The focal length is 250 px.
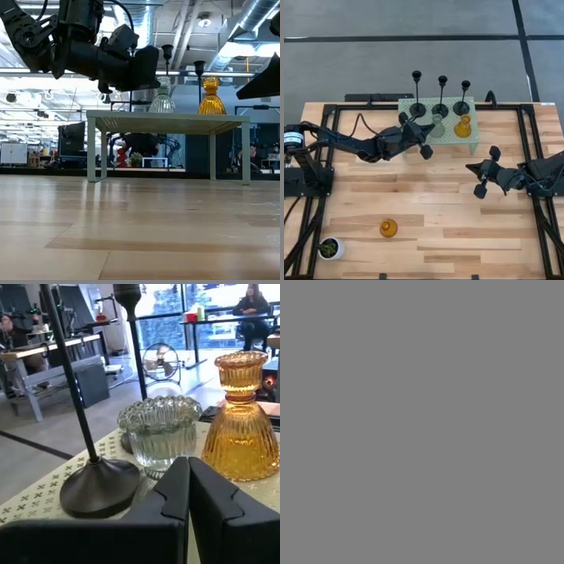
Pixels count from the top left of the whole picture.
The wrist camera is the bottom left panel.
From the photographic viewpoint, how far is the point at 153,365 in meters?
3.917

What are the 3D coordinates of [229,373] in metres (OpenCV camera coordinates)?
(0.071, -0.040, 0.191)

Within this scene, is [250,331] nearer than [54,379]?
Yes

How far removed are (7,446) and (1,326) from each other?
1.691 m

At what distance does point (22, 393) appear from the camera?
3659 mm

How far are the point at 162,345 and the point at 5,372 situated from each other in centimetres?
228.1

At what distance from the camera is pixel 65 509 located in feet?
0.672

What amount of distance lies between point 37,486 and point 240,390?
20.2cm

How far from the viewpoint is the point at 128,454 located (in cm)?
26.4

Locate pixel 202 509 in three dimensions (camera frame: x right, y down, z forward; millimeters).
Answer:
(20, 27, 77)

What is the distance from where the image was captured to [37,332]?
3474mm

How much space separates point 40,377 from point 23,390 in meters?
0.260

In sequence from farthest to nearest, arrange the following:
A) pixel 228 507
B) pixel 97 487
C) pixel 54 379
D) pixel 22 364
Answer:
1. pixel 54 379
2. pixel 22 364
3. pixel 97 487
4. pixel 228 507

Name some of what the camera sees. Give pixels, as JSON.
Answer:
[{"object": "ribbed clear-grey holder", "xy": [158, 432]}]

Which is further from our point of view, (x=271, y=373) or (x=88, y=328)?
(x=88, y=328)

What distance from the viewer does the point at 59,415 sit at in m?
3.477

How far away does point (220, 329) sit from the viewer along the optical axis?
4.092m

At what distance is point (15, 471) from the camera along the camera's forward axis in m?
2.346
